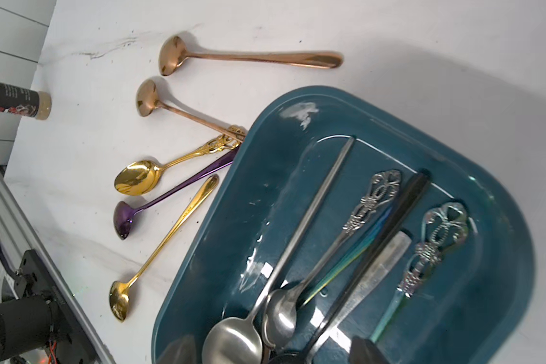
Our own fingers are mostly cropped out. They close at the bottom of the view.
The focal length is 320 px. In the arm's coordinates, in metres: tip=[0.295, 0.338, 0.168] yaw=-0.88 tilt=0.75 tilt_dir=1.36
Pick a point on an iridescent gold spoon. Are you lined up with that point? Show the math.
Iridescent gold spoon: pixel (121, 286)
Going straight down, the gripper lands at: (380, 274)
Error right in the picture ~ -0.275 m
Error up in the picture ~ -0.040 m
Picture right, in the arm's axes = (cos(yaw), sin(yaw)) = (cos(-0.88), sin(-0.88)) = (0.637, -0.771)
Picture up, in the arm's axes = (-sin(yaw), cos(yaw)) = (0.771, 0.637)
Move = error right * picture right + error up * picture up = -0.275 * (0.637, -0.771) + (-0.040) * (0.771, 0.637) = (-0.206, 0.187) m
Goal = tip + move = (0.295, 0.338) + (-0.206, 0.187) = (0.089, 0.525) m
Length of the move = sqrt((-0.206)**2 + 0.187**2) = 0.278 m
Lined up (within 0.02 m)? 0.278 >= 0.02, so no
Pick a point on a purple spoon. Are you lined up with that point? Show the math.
Purple spoon: pixel (124, 214)
Going straight down, the gripper lands at: (380, 274)
Error right in the picture ~ -0.267 m
Error up in the picture ~ 0.033 m
Picture right, in the arm's axes = (cos(yaw), sin(yaw)) = (cos(-0.88), sin(-0.88)) = (0.637, -0.771)
Picture up, in the arm's axes = (-sin(yaw), cos(yaw)) = (0.771, 0.637)
Move = error right * picture right + error up * picture up = -0.267 * (0.637, -0.771) + 0.033 * (0.771, 0.637) = (-0.145, 0.227) m
Goal = tip + move = (0.295, 0.338) + (-0.145, 0.227) = (0.150, 0.565) m
Length of the move = sqrt((-0.145)**2 + 0.227**2) = 0.269 m
Lined up (within 0.02 m)? 0.269 >= 0.02, so no
